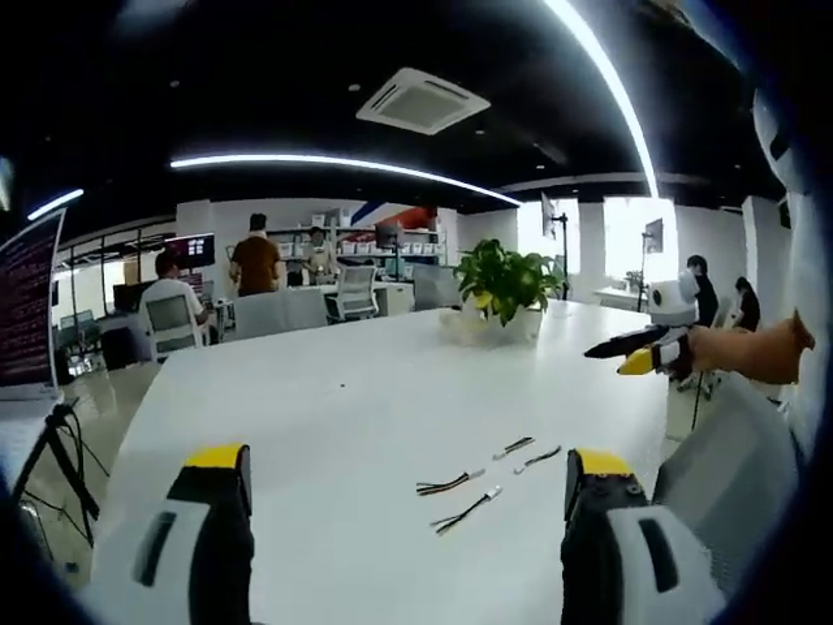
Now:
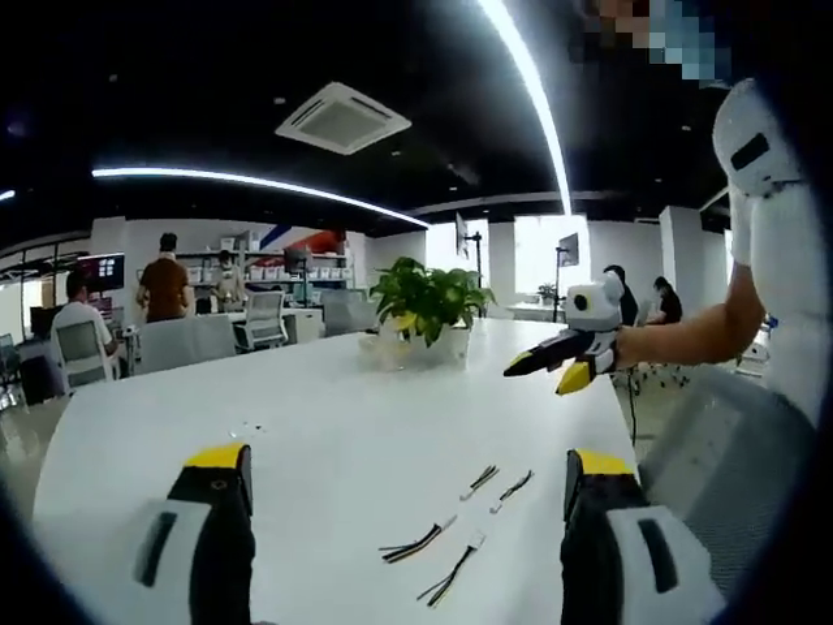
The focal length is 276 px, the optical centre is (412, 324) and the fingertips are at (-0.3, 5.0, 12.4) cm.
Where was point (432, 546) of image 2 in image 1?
[458, 488]
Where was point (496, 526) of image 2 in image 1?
[515, 484]
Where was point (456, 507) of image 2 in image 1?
[486, 463]
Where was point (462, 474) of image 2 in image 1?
[500, 438]
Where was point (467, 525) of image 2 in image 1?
[491, 478]
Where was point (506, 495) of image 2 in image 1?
[532, 462]
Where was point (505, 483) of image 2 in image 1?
[534, 452]
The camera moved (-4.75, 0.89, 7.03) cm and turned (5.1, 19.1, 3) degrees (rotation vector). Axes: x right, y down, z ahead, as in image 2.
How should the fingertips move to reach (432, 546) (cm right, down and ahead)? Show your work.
Same point in image 1: (458, 488)
Lens distortion: too large to triangulate
Estimated depth ≈ 20.0 cm
Right of the camera ≈ 1.9 cm
Down from the camera ≈ 21.3 cm
Offset = (right, down, depth) − fingertips = (1.9, 21.3, 20.0) − (-0.3, 5.0, 12.4) = (2.2, 16.3, 7.6) cm
Is that point where the fingertips would close? no
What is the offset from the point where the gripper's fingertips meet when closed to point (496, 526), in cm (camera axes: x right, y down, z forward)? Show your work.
Same point in image 1: (515, 484)
Lens distortion: large, but it mostly cancels out here
With the camera's turn undone = (515, 484) rotated by (-5.1, -19.1, -3) degrees = (430, 503)
Parallax in x = 430 − 496 = -66 px
Pixels from centre = 430 − 412 = 18 px
Depth = (focal length × move right − pixels from centre × move ahead) / parallax = (276 × (-4.75) − 18 × 7.03) / (-66) = (-1311 − 126.54) / (-66) = -1437.54 / (-66) = 21.8 cm
Right of the camera ≈ 8.7 cm
Down from the camera ≈ 20.9 cm
Offset = (right, down, depth) − fingertips = (8.7, 20.9, 21.8) − (-0.3, 5.0, 12.4) = (9.0, 15.9, 9.4) cm
Is that point where the fingertips would close? no
